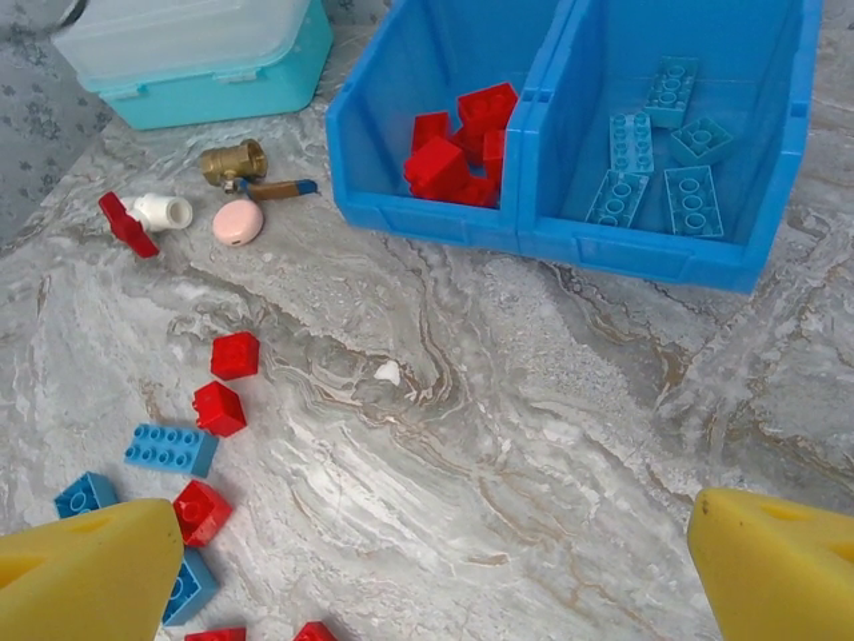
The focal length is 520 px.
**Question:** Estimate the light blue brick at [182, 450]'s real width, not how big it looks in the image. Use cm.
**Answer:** Close to 3 cm.

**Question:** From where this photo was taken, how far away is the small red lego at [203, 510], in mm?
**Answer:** 355 mm or so.

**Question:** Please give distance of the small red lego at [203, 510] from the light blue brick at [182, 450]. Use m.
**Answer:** They're about 0.05 m apart.

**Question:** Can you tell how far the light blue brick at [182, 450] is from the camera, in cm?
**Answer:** Its depth is about 39 cm.

